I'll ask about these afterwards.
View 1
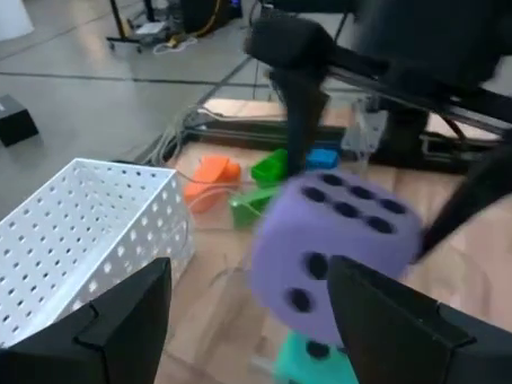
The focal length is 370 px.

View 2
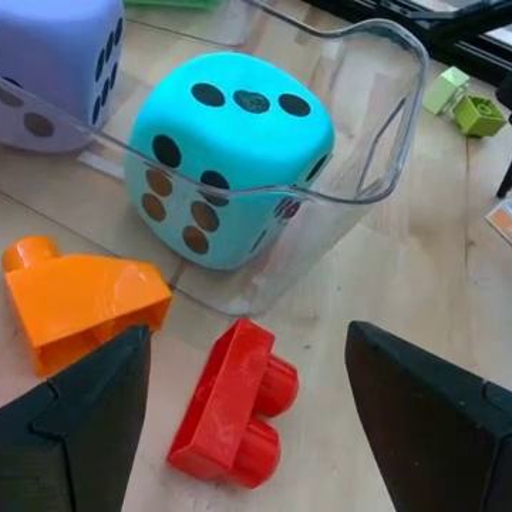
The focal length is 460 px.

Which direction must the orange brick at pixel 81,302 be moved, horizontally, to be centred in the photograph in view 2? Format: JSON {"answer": "right"}
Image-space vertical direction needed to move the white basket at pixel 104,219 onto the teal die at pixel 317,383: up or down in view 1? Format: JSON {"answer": "down"}
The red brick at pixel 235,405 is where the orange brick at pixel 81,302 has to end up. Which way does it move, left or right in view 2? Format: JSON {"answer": "right"}
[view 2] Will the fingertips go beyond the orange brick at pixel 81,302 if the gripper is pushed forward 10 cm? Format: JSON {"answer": true}
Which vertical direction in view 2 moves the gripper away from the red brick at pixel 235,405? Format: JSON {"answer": "up"}
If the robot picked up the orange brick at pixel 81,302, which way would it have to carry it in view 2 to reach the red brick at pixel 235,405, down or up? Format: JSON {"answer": "down"}
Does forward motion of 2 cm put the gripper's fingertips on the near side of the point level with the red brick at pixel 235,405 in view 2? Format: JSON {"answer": true}
